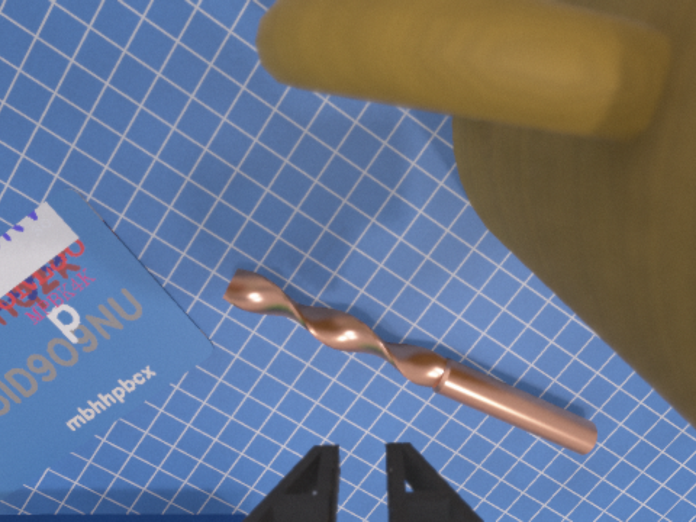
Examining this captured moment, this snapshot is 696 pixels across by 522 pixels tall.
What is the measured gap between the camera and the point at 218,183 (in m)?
0.130

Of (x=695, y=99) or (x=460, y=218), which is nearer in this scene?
(x=695, y=99)

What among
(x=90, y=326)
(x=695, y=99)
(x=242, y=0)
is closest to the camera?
(x=695, y=99)

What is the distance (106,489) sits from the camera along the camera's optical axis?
156 millimetres

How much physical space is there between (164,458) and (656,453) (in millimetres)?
141

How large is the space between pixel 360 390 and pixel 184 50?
95 millimetres

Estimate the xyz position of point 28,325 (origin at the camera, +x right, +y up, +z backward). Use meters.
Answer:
(-0.081, -0.016, -0.140)

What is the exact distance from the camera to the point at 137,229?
5.27 inches

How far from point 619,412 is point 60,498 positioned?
0.528 ft

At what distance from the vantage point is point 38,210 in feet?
0.432

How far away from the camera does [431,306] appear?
140 mm

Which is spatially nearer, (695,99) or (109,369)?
(695,99)

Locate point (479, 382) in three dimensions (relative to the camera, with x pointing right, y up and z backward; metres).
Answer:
(0.034, -0.031, -0.137)

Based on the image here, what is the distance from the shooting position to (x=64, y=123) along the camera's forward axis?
126mm

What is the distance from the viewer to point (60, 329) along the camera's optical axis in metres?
0.141

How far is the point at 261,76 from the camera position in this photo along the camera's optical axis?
123 millimetres

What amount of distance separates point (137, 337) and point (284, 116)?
0.068 metres
